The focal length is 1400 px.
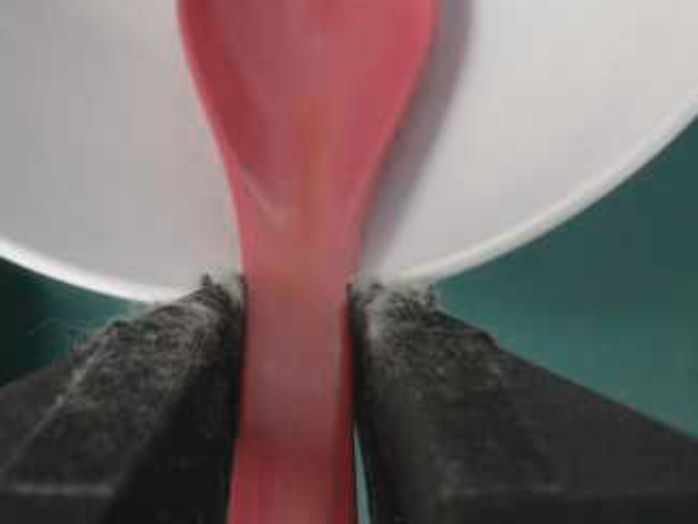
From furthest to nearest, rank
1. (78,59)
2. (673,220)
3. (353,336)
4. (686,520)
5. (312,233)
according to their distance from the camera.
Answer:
1. (673,220)
2. (78,59)
3. (312,233)
4. (353,336)
5. (686,520)

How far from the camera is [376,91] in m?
0.179

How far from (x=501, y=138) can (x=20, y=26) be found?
0.072 metres

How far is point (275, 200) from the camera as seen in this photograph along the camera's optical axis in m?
0.163

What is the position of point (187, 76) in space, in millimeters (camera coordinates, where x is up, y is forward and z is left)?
(27, 202, 23)

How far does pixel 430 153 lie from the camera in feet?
0.598

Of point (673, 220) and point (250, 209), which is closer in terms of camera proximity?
point (250, 209)

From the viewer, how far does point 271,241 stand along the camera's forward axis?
15.8 cm

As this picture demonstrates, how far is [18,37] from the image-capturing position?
198 millimetres

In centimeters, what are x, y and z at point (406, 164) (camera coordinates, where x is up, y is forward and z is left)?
(1.3, 18.2, -0.8)

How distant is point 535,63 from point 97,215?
0.061 m

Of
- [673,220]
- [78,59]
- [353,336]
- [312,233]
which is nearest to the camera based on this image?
[353,336]

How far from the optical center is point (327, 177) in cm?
16.7

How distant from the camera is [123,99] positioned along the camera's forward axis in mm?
198

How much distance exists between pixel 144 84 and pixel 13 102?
0.019m

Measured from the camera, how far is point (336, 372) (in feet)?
0.468

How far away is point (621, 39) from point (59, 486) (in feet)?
0.363

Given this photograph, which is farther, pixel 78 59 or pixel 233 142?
pixel 78 59

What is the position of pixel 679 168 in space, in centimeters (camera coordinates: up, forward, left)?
(1.5, 22.8, -5.4)

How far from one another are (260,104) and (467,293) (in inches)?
2.96

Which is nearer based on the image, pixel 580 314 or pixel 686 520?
pixel 686 520

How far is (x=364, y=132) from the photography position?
0.569ft
